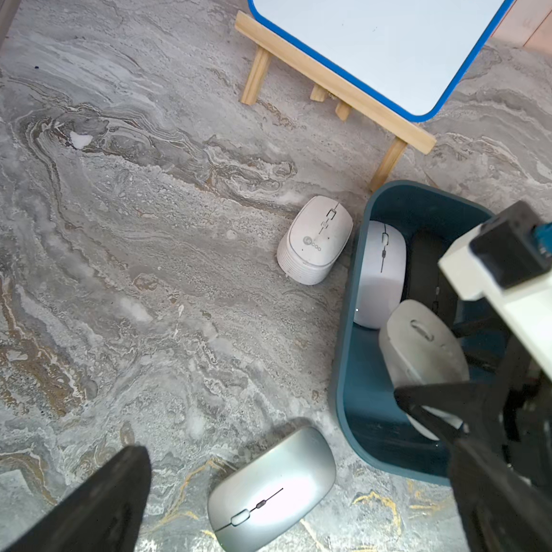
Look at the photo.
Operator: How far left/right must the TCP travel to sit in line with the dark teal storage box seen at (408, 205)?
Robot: 0.109m to the right
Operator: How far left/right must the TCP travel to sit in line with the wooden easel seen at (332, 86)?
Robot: 0.028m to the right
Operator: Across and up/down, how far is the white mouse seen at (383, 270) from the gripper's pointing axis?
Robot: 0.079m to the right / 0.055m down
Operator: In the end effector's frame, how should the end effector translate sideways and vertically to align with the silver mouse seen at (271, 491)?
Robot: 0.025m to the left / 0.180m down
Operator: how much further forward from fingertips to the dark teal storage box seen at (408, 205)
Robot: About 0.258m
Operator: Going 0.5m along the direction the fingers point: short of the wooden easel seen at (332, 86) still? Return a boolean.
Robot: False
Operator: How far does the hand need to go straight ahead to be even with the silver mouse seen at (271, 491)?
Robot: About 0.094m
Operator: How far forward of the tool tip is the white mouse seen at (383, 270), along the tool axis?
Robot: About 0.218m
